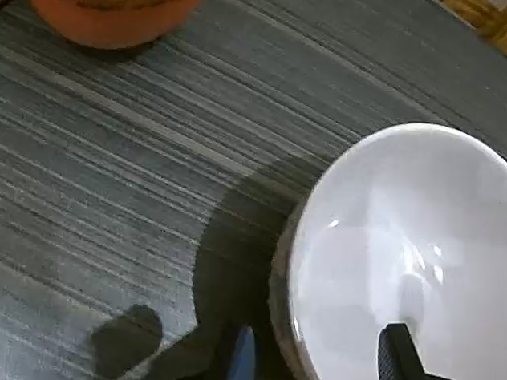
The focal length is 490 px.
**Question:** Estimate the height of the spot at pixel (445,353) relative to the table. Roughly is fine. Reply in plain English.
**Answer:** It's 20 mm up.

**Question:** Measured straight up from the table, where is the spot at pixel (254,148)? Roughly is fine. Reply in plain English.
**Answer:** It's 0 mm up.

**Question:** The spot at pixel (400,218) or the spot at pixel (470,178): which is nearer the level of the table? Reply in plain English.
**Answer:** It's the spot at pixel (400,218).

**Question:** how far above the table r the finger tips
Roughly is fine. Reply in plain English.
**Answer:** The tips are 68 mm up.

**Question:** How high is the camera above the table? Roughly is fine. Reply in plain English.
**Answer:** The camera is at 191 mm.

